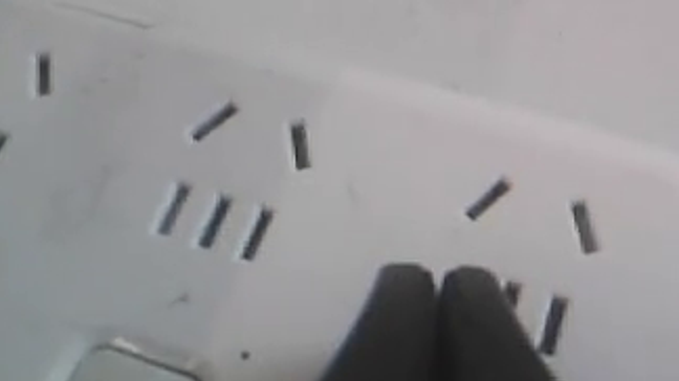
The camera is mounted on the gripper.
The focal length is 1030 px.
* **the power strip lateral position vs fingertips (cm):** left 4.6
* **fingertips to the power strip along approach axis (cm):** 1.6
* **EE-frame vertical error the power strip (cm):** up 0.6
